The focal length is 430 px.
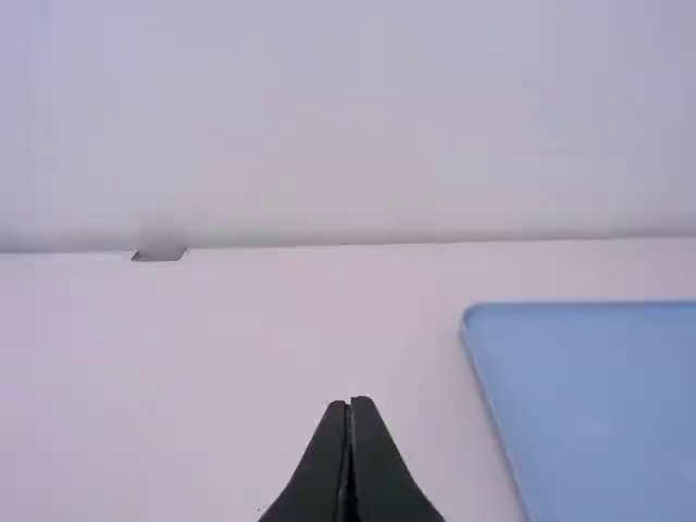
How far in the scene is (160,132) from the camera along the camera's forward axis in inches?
20.60

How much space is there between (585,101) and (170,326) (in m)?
0.542

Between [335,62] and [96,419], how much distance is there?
42.6 cm

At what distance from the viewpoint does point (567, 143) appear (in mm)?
538

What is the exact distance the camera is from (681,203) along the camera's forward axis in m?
0.585

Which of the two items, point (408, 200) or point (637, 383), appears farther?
point (408, 200)

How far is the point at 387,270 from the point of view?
523 mm

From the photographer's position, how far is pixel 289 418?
13.20 inches

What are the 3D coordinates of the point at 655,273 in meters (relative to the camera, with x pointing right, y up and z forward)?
(0.374, -0.009, 0.516)

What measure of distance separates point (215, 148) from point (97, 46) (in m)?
0.163

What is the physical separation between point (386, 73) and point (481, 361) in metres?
0.336

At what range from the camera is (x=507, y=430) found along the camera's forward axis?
1.049ft

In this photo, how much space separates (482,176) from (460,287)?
0.166 meters

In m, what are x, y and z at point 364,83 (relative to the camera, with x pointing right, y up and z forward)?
(0.018, 0.214, 0.498)

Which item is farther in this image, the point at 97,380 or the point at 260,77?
the point at 260,77

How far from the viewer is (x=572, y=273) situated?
0.516 m

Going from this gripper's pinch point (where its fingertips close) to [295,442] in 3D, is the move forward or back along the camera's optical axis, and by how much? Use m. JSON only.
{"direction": "forward", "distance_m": 0.221}

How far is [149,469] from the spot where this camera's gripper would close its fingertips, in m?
0.269

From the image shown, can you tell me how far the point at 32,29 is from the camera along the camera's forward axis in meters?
0.464

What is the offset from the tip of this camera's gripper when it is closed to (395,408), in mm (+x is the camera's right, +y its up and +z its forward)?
(36, -79, 247)

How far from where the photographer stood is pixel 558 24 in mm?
467

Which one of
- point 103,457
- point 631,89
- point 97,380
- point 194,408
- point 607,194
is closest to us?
point 103,457

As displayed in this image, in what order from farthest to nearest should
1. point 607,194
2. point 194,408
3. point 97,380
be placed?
point 607,194 > point 97,380 > point 194,408

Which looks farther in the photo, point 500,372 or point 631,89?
point 631,89

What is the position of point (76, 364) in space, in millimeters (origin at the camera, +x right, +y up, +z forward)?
(-248, -90, 383)

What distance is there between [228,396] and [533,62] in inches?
19.02

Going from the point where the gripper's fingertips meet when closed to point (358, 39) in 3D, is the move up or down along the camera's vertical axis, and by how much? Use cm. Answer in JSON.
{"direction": "up", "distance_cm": 28.8}
